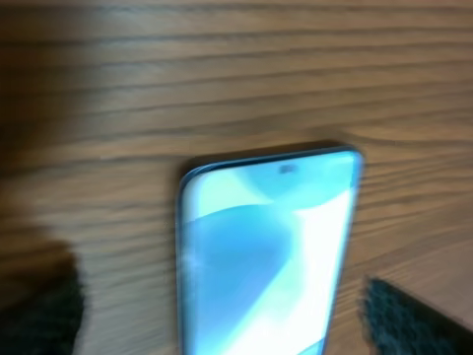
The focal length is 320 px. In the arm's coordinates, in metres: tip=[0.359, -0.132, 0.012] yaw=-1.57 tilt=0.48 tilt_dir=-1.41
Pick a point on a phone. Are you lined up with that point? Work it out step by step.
Phone: pixel (264, 206)
Spot straight below the gripper: (204, 264)
Error right in the image ≈ 0.022 m
Error up in the image ≈ 0.017 m
Image right, in the arm's axes = (cos(yaw), sin(yaw)) = (cos(-1.57), sin(-1.57)) = (0.001, -1.000)
Image up, in the arm's axes = (-sin(yaw), cos(yaw)) = (1.000, 0.001)
Move = error right · image right + error up · image up = 0.022 · (0.001, -1.000) + 0.017 · (1.000, 0.001) = (0.017, -0.022) m
New position = tip + move = (0.359, -0.132) + (0.017, -0.022) = (0.376, -0.154) m
Distance to move = √(0.017² + (-0.022)²) = 0.028 m
Lined up (within 0.02 m)? 0.028 ≥ 0.02, so no
